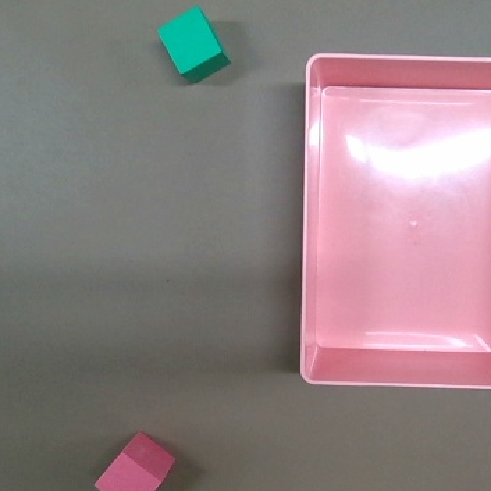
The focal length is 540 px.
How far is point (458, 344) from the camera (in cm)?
65.1
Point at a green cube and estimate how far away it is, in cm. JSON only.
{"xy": [191, 42], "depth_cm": 53.6}
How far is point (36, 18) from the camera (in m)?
0.579
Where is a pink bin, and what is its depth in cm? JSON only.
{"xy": [431, 152], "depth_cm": 60.0}
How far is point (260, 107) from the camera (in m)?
0.595
